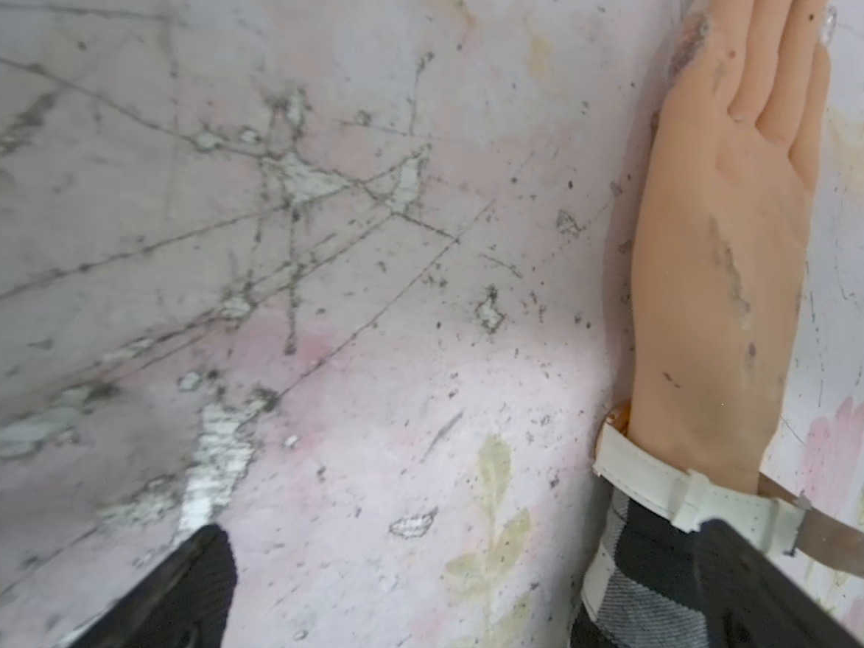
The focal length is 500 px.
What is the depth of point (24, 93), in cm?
8.4
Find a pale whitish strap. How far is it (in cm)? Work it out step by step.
Location: (672, 493)
Opposite edges: (679, 528), (703, 476)
Size in pixels = sqrt((703 - 679)**2 + (528 - 476)**2) = 57 px
Real size ~ 1.6 cm
Depth = focal length * real size / size in pixels = 500 * 1.6 / 57 = 14.0 cm
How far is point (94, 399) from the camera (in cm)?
9.7
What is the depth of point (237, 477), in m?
0.115
